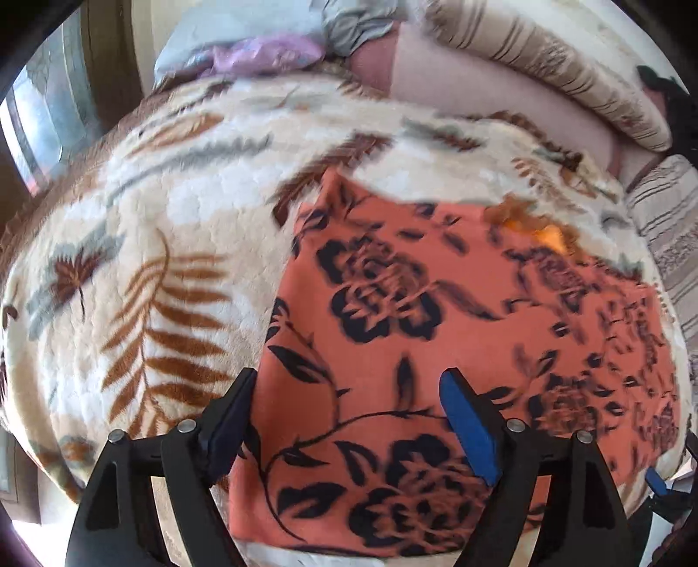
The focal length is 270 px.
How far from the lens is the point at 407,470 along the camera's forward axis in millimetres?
101

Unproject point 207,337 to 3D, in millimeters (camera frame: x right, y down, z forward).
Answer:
(-83, 22, 142)

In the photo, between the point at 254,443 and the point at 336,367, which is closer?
the point at 254,443

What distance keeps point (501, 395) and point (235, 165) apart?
303mm

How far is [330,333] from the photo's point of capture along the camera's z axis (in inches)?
5.22

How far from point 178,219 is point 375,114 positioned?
0.330 m

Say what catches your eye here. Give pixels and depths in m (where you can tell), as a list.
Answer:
- striped pillow (549, 70)
- orange floral cloth (458, 331): 0.144 m
- cream blanket (144, 244): 0.166 m

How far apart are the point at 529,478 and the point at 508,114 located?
0.621 meters

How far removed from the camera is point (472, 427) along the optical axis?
78 mm

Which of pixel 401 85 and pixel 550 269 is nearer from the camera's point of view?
pixel 550 269

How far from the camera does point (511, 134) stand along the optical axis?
0.397 meters

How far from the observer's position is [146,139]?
282mm

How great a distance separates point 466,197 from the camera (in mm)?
251

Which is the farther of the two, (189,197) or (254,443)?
(189,197)

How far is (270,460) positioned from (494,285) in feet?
0.558

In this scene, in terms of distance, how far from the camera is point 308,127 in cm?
29.0

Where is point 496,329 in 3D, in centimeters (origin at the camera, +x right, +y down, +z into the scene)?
(9.2, 1.9, 14.7)

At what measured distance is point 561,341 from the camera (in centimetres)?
14.6
